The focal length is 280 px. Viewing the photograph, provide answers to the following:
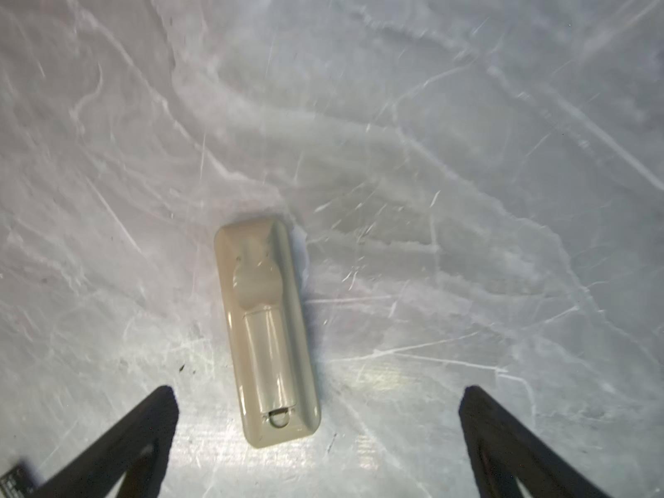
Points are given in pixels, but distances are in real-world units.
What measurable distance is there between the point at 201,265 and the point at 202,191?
4.9cm

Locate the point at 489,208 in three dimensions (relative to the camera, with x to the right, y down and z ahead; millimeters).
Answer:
(120, -29, 217)

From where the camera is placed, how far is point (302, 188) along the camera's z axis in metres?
0.203

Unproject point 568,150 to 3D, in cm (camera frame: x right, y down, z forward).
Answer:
(18.7, -7.4, 22.7)

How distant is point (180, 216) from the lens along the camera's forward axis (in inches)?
7.58

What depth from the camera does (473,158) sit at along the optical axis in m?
0.218

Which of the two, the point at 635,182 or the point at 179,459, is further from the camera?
the point at 635,182

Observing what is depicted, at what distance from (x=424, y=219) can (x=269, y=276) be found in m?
0.120

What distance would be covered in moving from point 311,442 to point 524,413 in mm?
156

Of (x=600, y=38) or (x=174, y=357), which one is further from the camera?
(x=600, y=38)

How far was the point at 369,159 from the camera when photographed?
209 mm

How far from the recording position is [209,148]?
0.197m

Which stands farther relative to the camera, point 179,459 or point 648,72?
point 648,72

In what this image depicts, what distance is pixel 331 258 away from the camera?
0.664 feet

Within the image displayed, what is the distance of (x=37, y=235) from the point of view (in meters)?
0.182

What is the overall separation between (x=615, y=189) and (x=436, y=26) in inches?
7.36

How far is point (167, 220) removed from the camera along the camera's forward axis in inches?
7.53

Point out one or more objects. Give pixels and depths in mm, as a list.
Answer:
- face-down remote control (266, 328): 174 mm
